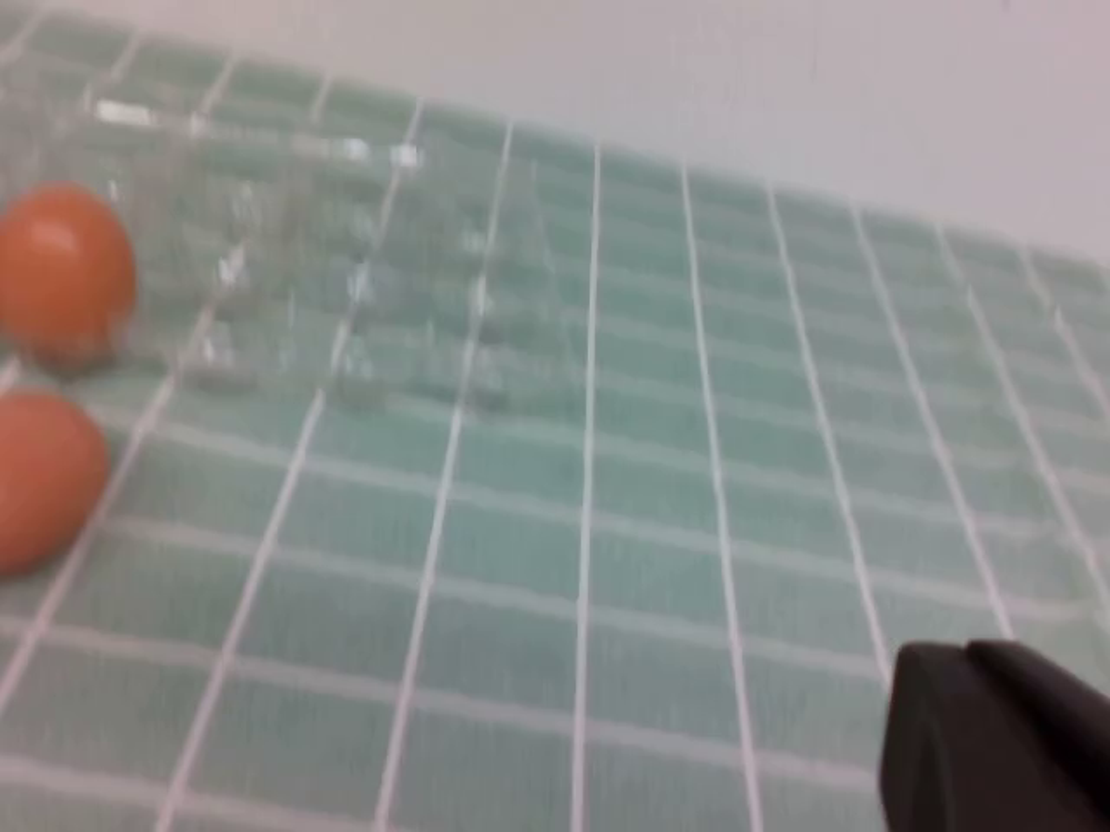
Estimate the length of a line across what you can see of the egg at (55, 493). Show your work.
Real size ≈ 4.4 cm
Edges: (55, 396), (55, 555)
Size in pixels = 555 - 396 = 159 px
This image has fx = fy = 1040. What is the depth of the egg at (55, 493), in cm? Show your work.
Distance from the camera = focal length · real size / size in pixels = 1040 · 4.4 / 159 = 28.8 cm
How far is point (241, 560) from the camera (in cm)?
31.6
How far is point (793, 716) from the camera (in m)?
0.324
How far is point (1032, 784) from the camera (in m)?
0.085
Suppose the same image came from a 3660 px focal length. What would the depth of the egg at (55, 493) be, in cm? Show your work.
Distance from the camera = focal length · real size / size in pixels = 3660 · 4.4 / 159 = 101.3 cm
